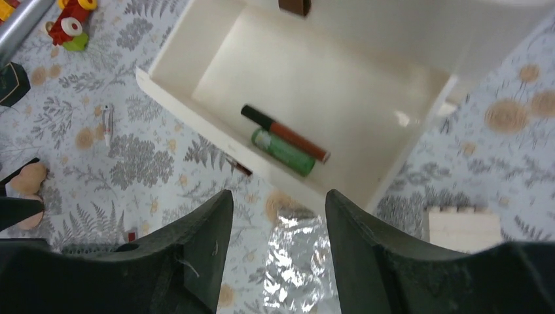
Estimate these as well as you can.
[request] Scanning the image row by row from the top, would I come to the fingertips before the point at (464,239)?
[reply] yes
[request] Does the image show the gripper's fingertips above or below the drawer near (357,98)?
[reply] below
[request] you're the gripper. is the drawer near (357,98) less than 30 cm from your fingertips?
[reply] yes
